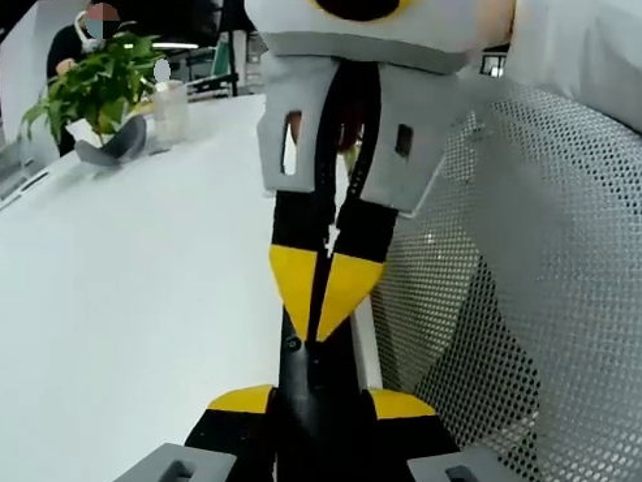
Of the spot at pixel 212,448 and the spot at pixel 265,408, which lies nearer to the camera?
The spot at pixel 212,448 is closest.
What's the z-distance of the spot at pixel 502,259 from the camera?
Its depth is about 0.134m.
Estimate the camera's range to the spot at pixel 202,163.
0.398m or so.
How much distance separates the camera from the spot at pixel 263,301?
Close to 0.175m.
Measure the straight-line distance from the spot at pixel 265,408 to the spot at pixel 212,448.
I get 0.028m.
How far is the spot at pixel 397,154 from me, looking through this camera?
Around 0.105m.
